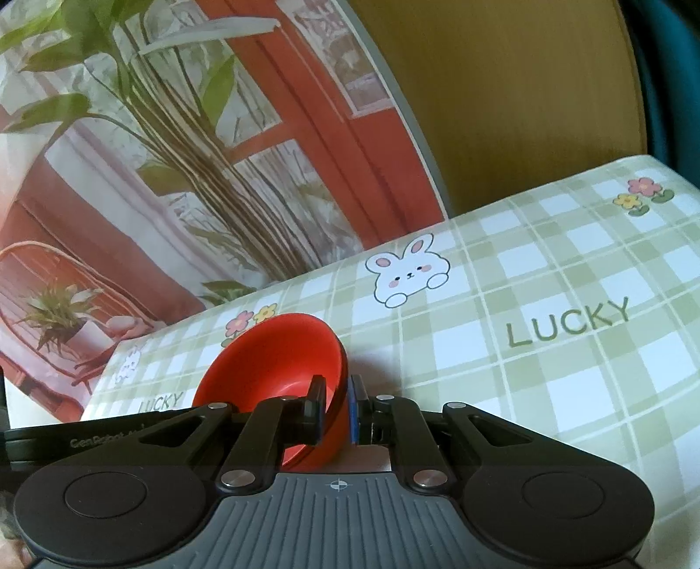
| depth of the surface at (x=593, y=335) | 6.3 inches |
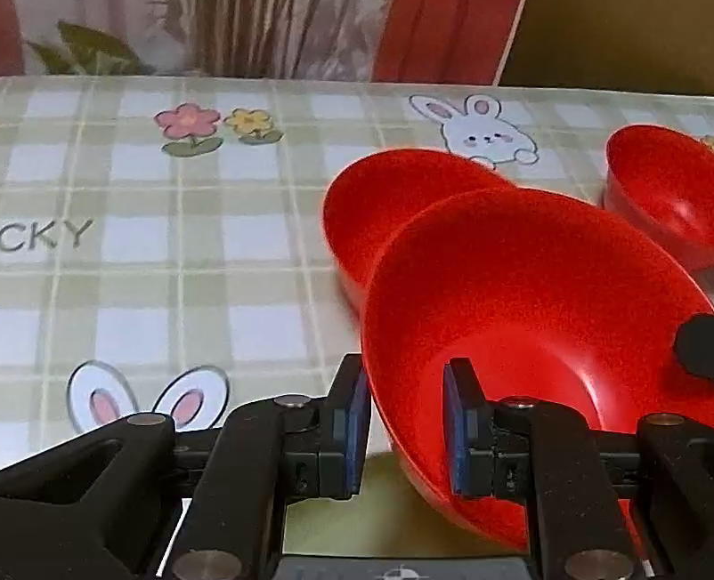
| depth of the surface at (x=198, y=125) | 16.6 inches |
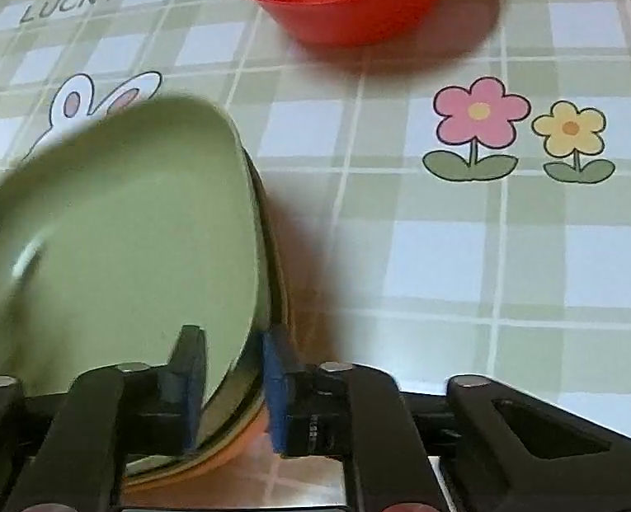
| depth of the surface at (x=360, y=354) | 8.8 inches |
